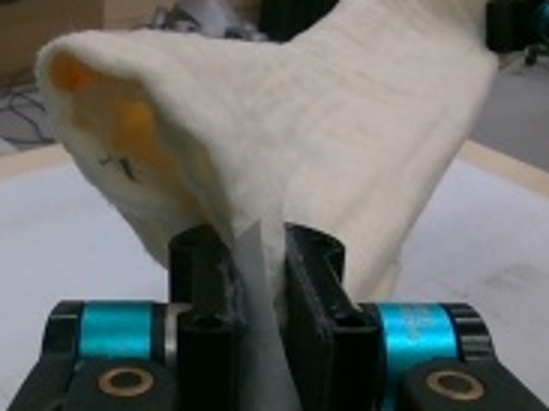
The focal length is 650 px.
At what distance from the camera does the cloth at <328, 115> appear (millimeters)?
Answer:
Approx. 196 mm
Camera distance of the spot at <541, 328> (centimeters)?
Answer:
Approx. 42.1 cm
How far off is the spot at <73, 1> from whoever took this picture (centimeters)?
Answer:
Approx. 246.2 cm
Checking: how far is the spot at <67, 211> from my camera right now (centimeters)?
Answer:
Approx. 45.4 cm
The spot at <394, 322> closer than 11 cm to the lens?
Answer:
Yes
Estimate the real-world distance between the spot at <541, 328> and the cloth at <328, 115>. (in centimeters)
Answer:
Approx. 28.8 cm
